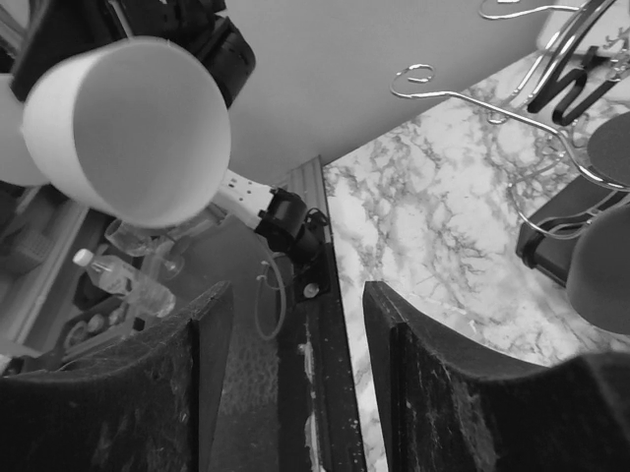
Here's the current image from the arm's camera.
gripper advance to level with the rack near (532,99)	7.6 inches.
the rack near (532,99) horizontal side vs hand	Right.
